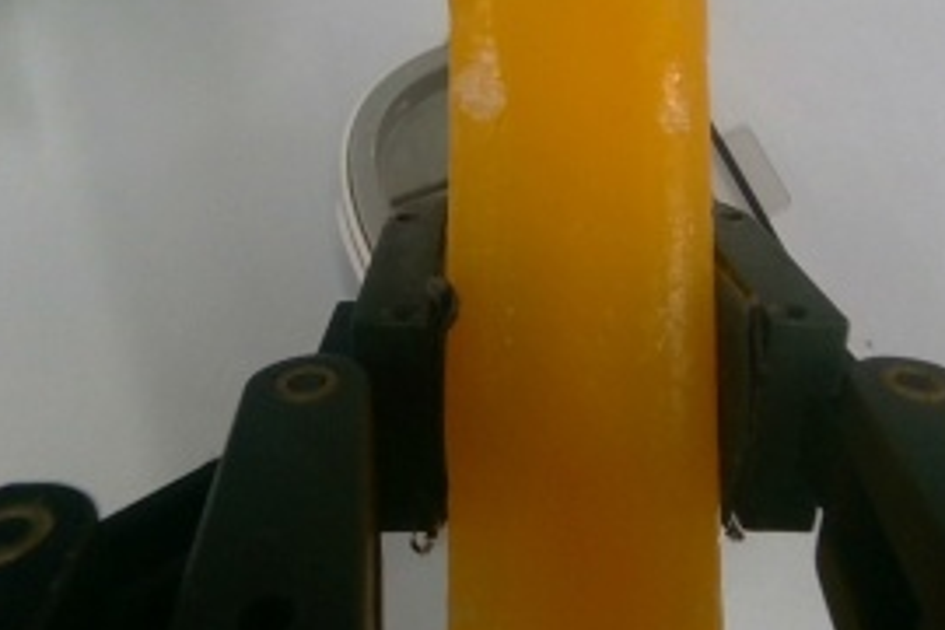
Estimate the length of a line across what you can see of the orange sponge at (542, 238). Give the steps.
Actual size ≈ 2.9 cm
Edges: (446, 238), (712, 238)
Apparent size = 712 - 446 = 266 px
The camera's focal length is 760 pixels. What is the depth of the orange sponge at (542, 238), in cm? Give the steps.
Distance from the camera = focal length * actual size / apparent size = 760 * 2.9 / 266 = 8.3 cm
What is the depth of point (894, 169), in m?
0.227
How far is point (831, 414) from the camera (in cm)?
7.2
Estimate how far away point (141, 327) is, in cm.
21.9
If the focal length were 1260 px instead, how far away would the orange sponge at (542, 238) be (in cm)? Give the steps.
Distance from the camera = focal length * actual size / apparent size = 1260 * 2.9 / 266 = 13.7 cm
